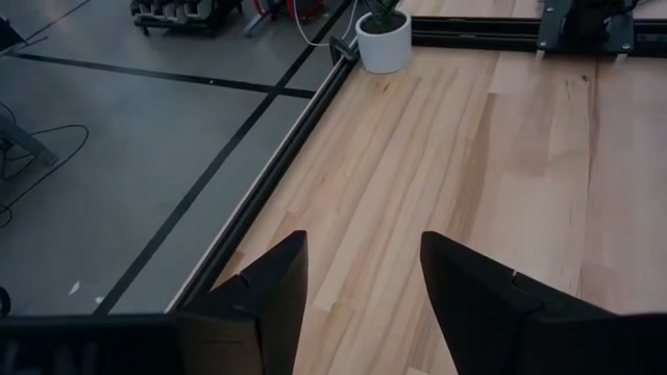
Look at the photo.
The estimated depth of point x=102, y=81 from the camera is 106 inches.
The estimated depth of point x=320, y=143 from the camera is 21 inches.
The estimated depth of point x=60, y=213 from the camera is 72 inches.
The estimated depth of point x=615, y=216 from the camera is 15 inches.
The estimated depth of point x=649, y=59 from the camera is 20 inches.
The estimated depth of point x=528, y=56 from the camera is 22 inches.
